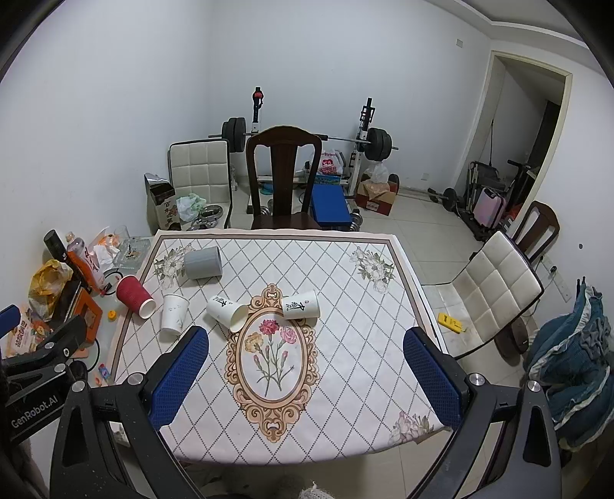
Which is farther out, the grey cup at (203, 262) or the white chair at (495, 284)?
The more distant is the white chair.

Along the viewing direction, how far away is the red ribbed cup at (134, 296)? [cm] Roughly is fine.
Around 49 cm.

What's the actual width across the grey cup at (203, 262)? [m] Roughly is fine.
I'd estimate 0.08 m.

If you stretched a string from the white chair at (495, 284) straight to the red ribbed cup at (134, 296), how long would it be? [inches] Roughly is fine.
roughly 55 in

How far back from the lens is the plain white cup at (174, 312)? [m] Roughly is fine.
It's 0.49 m away.

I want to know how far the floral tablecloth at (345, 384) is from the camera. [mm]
The depth is 479 mm.

